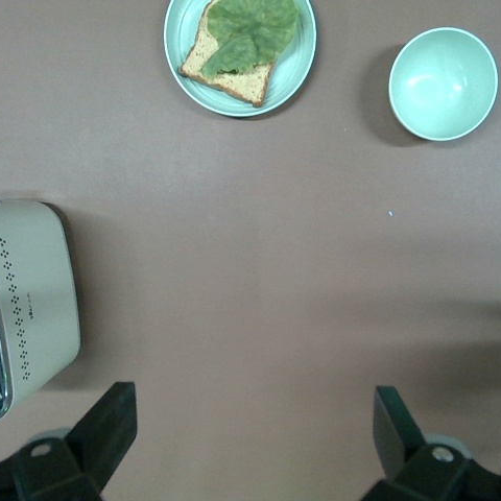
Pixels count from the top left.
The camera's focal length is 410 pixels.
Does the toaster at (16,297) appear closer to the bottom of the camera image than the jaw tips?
No.

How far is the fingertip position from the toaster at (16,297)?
About 41.8cm from the toaster at (16,297).

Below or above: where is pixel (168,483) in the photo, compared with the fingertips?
Pixel (168,483) appears below the fingertips in the photo.

